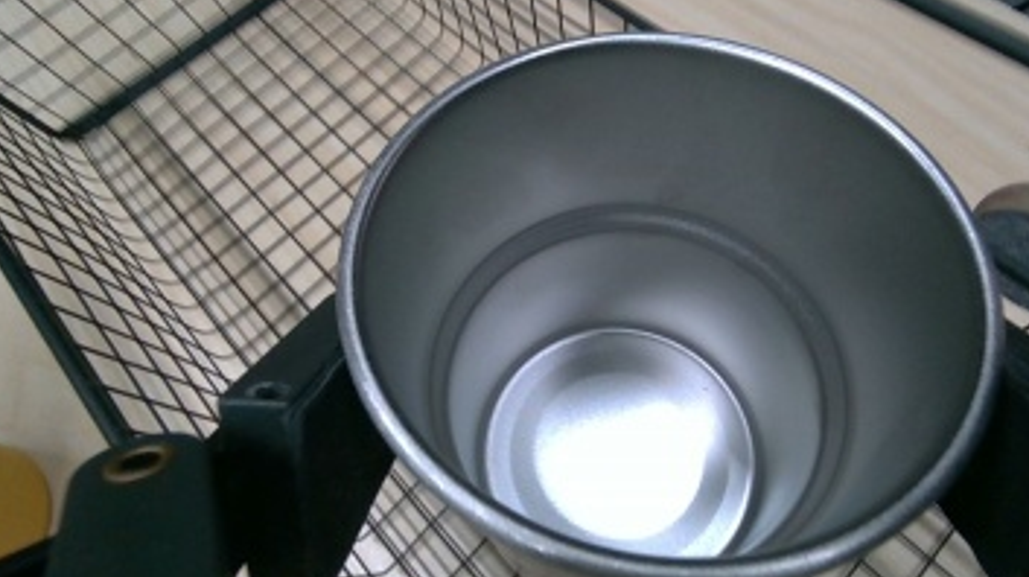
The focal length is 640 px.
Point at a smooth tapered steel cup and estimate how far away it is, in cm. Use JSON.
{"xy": [671, 316], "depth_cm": 13.2}
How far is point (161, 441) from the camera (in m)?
0.061
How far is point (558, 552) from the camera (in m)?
0.052
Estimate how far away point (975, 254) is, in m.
0.073
